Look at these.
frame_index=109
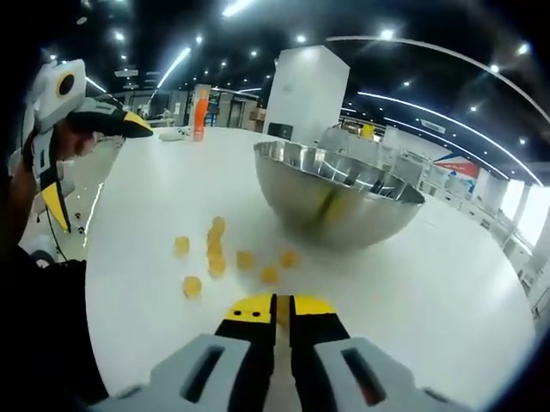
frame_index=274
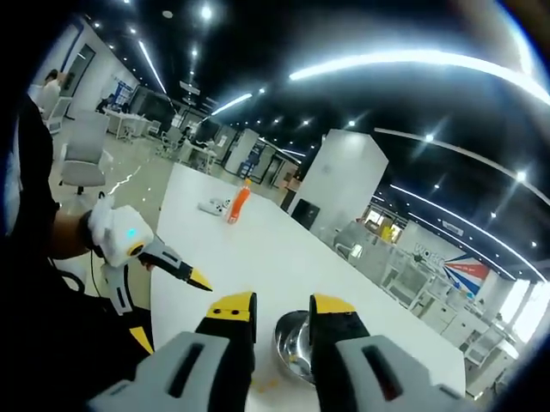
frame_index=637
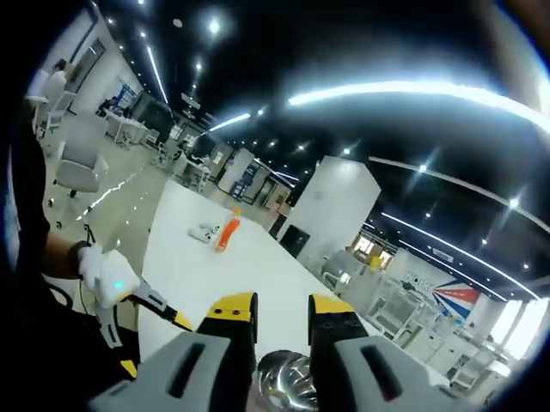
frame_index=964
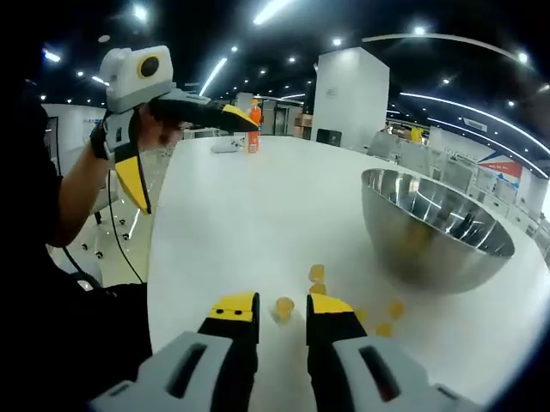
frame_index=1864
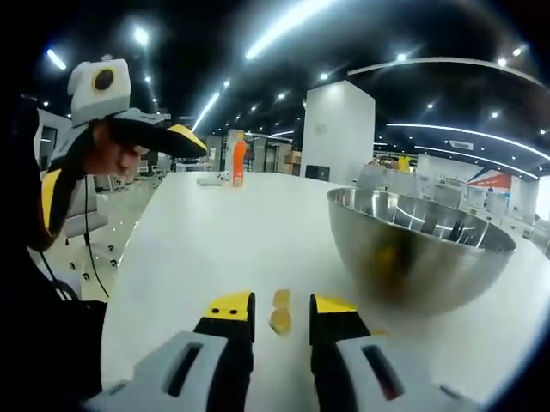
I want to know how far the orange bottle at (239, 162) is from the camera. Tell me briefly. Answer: Roughly 725 millimeters.
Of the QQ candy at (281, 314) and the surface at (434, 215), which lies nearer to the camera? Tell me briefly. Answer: Looks like the QQ candy at (281, 314).
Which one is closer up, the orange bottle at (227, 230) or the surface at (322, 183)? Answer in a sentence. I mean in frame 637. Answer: That's the orange bottle at (227, 230).
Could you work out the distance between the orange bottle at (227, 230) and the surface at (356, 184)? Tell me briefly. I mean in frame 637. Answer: Roughly 2853 millimeters.
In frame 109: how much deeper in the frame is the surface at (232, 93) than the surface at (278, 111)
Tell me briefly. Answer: Roughly 2296 millimeters farther from the camera.
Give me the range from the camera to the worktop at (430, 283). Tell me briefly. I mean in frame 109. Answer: Estimated at 156 millimeters.
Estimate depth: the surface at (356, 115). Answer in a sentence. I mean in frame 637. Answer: It's roughly 2364 millimeters from the lens.
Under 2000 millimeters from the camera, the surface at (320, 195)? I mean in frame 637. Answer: no
